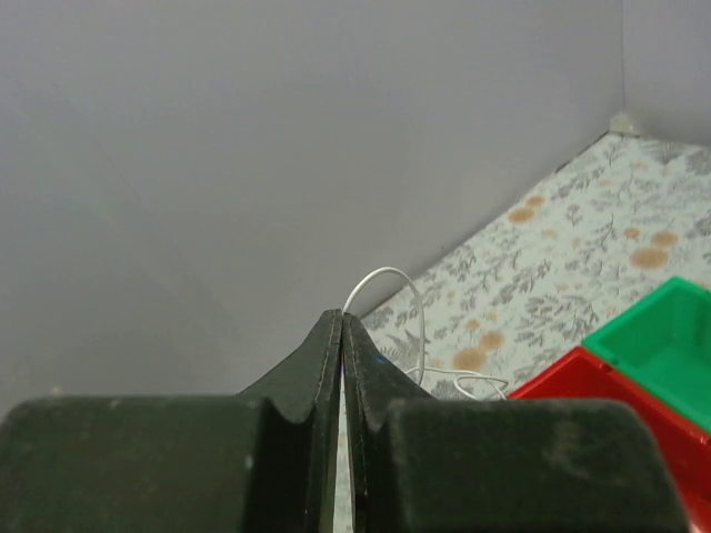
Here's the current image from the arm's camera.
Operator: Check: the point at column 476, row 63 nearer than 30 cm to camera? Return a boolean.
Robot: false
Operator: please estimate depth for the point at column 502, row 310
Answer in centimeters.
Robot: 57.7 cm
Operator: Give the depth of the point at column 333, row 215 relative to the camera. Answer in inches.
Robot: 23.1 in
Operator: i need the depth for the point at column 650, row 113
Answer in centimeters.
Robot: 75.9 cm
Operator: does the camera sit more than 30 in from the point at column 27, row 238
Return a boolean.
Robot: false
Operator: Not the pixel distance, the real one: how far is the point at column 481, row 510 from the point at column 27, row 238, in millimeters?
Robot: 519 mm
